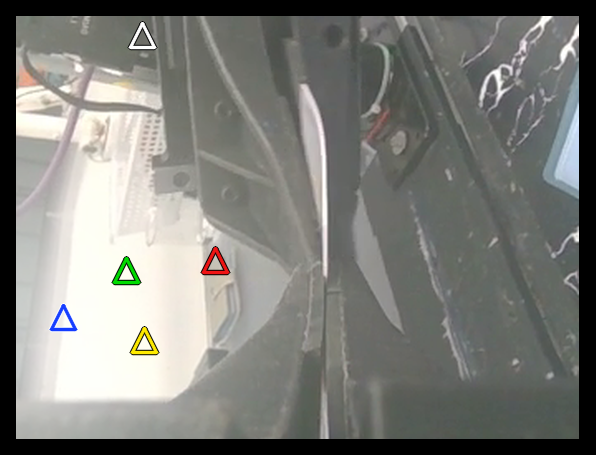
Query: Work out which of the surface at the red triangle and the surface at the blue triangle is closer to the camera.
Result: the surface at the red triangle
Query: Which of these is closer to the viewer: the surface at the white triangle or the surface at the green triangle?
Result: the surface at the white triangle
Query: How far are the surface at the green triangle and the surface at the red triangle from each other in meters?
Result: approx. 1.84 m
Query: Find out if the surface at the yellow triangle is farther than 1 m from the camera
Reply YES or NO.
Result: YES
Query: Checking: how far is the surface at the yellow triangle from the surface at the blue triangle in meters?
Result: approx. 0.29 m
